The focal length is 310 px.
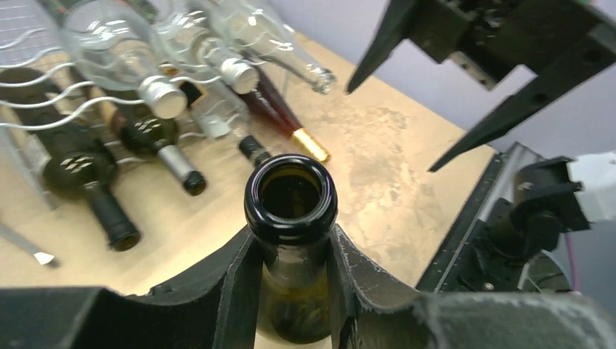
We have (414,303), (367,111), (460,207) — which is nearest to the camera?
(414,303)

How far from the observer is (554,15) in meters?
0.181

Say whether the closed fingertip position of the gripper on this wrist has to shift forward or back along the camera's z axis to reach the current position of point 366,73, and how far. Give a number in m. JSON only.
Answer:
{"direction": "forward", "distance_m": 0.098}

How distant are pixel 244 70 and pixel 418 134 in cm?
39.1

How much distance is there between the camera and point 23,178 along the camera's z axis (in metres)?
0.386

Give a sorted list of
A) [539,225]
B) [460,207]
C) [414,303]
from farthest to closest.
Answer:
[460,207], [539,225], [414,303]

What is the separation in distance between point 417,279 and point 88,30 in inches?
18.57

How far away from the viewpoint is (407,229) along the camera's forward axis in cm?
45.9

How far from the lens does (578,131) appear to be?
0.574 m

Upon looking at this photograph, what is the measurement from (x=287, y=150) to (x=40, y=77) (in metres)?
0.324

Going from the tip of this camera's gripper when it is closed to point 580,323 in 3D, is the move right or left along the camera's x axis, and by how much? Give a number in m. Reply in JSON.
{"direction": "right", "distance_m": 0.035}

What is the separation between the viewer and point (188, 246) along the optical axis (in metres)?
0.375

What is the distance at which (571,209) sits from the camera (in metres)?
0.344

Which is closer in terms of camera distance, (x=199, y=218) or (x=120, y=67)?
(x=120, y=67)

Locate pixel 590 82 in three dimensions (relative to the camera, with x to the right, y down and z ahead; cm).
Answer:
(47.8, -16.0, 53.1)

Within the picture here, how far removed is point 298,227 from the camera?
9.3 cm

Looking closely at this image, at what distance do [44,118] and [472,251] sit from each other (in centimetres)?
56.6

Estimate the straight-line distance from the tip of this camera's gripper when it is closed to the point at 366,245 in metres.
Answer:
0.299

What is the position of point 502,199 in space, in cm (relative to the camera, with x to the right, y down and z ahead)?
(32.4, 4.0, 52.9)

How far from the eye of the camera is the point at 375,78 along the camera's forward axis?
28.35 inches

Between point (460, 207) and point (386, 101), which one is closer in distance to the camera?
point (460, 207)

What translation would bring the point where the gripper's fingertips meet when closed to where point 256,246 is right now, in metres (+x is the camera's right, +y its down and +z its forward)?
(-0.012, 0.001, -0.037)

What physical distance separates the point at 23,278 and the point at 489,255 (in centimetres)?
56.2

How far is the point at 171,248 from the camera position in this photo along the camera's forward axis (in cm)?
37.0

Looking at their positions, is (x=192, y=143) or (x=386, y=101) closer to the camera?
(x=192, y=143)

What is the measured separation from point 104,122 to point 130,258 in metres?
0.180

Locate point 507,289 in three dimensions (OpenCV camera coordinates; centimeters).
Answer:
(26.0, 15.1, 41.2)
